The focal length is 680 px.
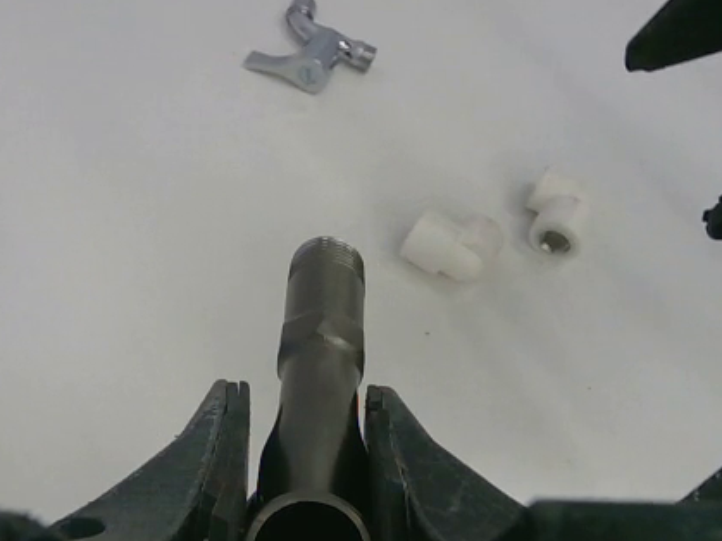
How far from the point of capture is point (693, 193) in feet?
1.83

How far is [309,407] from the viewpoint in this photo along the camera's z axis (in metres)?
0.12

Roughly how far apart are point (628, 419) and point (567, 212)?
5.64 inches

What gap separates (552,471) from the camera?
413 millimetres

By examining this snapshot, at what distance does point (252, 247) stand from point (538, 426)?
0.712 ft

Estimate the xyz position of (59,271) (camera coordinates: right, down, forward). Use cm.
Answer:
(-18.7, 0.0, 41.1)

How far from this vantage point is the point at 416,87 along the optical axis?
0.55 m

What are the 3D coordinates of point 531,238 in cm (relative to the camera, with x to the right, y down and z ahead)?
(12.0, -2.2, 49.0)

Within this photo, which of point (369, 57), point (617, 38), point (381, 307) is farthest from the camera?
point (617, 38)

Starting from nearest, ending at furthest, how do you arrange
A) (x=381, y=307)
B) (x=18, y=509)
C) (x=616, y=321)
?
(x=18, y=509), (x=381, y=307), (x=616, y=321)

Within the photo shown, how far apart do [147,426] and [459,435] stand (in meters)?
0.19

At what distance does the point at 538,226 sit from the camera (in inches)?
18.98

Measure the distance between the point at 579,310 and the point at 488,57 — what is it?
0.781 ft

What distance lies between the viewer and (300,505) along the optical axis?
0.10 m

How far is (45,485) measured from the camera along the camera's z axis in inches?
13.68

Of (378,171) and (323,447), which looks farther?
(378,171)

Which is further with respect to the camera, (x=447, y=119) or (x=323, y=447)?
(x=447, y=119)

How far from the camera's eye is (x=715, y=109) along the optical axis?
615mm

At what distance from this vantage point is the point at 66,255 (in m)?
0.42

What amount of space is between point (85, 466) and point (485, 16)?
1.610 feet

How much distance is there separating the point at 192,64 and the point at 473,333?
11.40 inches

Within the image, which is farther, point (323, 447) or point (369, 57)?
point (369, 57)

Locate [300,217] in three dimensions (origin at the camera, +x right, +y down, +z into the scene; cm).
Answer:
(-4.2, -3.6, 46.7)
